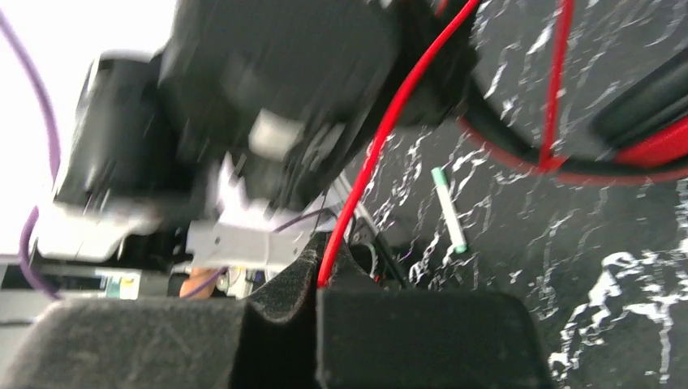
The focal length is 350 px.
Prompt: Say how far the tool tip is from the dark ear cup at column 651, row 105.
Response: 7 in

